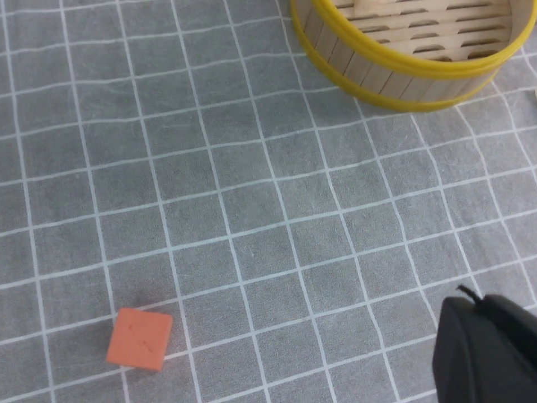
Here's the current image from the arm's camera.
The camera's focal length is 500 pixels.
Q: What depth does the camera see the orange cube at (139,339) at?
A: Approx. 34.2cm
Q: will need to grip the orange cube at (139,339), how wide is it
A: Approx. 3.7cm
